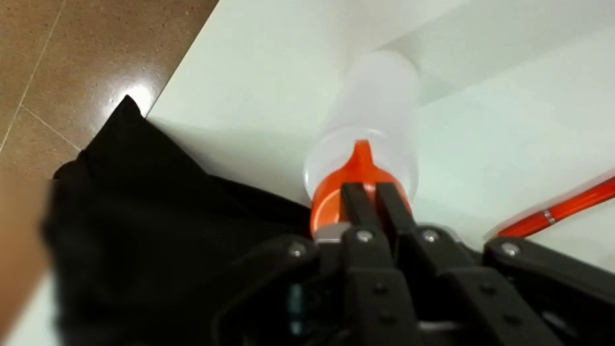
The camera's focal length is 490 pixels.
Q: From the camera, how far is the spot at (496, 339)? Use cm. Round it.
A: Maybe 9 cm.
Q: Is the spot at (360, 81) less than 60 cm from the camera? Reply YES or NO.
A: YES.
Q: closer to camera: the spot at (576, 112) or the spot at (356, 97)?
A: The spot at (356, 97), by the look of it.
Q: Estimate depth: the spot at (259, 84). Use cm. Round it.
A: Close to 39 cm.
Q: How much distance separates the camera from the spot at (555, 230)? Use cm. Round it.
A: About 39 cm from the camera.
